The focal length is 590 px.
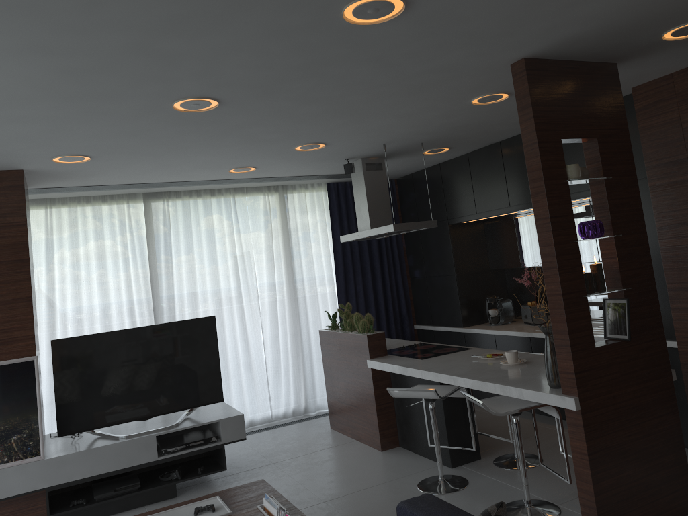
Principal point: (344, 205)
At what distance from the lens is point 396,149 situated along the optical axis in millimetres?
5396

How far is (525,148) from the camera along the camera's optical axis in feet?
10.6

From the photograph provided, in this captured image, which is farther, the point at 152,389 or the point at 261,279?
the point at 261,279

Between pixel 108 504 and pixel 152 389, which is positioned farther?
pixel 152 389

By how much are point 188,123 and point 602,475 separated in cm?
302

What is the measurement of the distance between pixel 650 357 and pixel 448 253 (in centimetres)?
326

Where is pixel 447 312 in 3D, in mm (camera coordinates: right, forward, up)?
(1146, 6553, -1189)

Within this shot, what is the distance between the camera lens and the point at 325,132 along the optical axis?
14.4 feet

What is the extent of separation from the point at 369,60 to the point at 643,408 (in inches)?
92.9

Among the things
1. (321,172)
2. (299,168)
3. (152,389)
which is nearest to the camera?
(152,389)

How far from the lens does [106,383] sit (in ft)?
14.8

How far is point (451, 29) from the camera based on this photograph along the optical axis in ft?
8.73

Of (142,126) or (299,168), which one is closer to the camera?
(142,126)

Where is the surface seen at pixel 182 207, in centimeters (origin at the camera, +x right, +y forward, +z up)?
(-171, 629, -3)

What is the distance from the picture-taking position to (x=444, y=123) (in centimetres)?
458

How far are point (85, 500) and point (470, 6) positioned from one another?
4.13 m

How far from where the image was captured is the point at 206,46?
251 centimetres

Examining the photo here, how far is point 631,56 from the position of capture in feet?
11.2

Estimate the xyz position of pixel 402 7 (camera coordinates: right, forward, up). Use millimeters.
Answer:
(234, 2359, 787)

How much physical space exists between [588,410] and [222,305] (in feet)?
13.6

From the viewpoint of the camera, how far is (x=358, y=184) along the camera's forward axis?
5683mm

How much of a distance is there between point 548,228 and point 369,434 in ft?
9.34

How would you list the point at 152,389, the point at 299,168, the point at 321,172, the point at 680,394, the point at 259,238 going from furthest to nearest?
1. the point at 259,238
2. the point at 321,172
3. the point at 299,168
4. the point at 152,389
5. the point at 680,394
